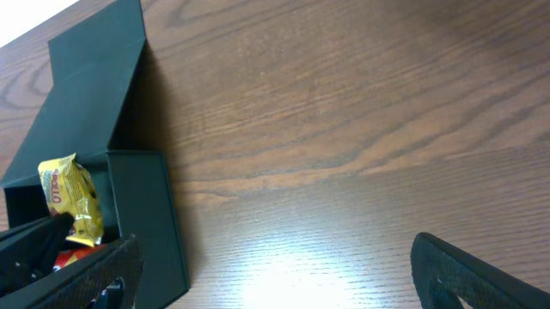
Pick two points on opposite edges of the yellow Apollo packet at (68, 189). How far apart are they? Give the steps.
Actual span: about 10.3 cm
Edges: (60, 158), (84, 244)
Span in the image = sqrt((84 - 60)^2 + (244 - 158)^2) = 89 px
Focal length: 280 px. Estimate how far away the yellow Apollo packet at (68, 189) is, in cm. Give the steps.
Depth = focal length * actual span / span in the image = 280 * 10.3 / 89 = 32.4 cm
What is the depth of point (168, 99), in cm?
36.6
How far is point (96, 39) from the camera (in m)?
0.416
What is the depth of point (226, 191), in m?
0.331
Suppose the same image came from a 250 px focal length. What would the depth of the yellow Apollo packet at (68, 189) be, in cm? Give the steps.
Depth = focal length * actual span / span in the image = 250 * 10.3 / 89 = 28.9 cm
